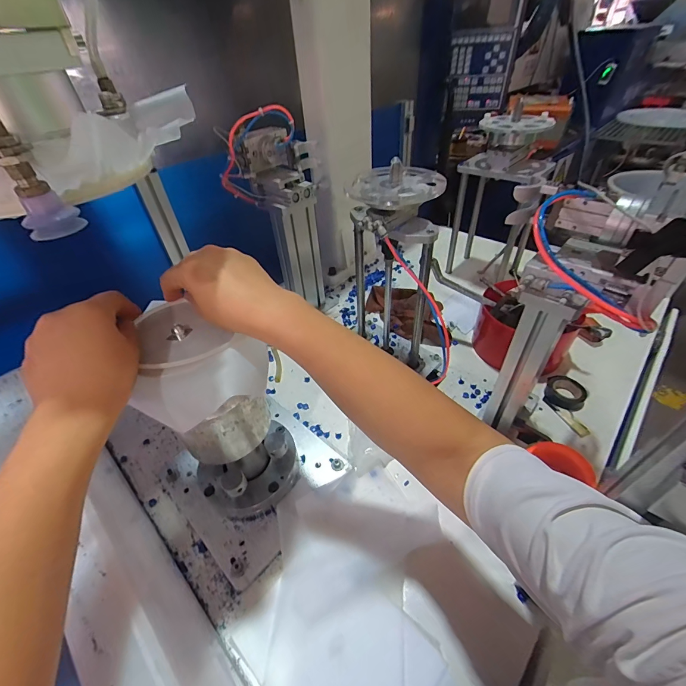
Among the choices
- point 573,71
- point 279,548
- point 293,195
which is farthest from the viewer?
point 573,71

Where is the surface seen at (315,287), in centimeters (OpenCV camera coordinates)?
(-6.4, -12.9, 77.0)

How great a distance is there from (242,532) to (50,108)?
469 mm

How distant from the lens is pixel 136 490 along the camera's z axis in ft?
1.684

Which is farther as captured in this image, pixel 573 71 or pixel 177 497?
pixel 573 71

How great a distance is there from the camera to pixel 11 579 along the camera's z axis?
164 millimetres

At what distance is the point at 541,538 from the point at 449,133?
155.7 centimetres

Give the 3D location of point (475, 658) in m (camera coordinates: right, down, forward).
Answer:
(0.142, 0.337, 0.355)

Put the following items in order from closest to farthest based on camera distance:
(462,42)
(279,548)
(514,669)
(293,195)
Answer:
(514,669), (279,548), (293,195), (462,42)

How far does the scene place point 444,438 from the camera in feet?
0.903

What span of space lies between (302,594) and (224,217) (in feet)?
2.558

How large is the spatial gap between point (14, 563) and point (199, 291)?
202 mm

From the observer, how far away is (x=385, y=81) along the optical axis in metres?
1.143

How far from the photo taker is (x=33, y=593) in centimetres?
17.1

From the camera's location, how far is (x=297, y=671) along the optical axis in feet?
1.151

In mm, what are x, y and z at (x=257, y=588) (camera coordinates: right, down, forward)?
(-105, 301, 408)

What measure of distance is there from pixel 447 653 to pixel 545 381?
442mm

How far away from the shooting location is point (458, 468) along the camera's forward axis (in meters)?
0.272

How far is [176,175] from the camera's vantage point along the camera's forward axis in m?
0.755

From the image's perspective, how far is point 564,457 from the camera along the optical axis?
461mm

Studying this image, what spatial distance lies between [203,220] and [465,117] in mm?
1174

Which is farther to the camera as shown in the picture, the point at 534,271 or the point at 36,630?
the point at 534,271

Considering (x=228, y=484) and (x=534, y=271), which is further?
(x=228, y=484)
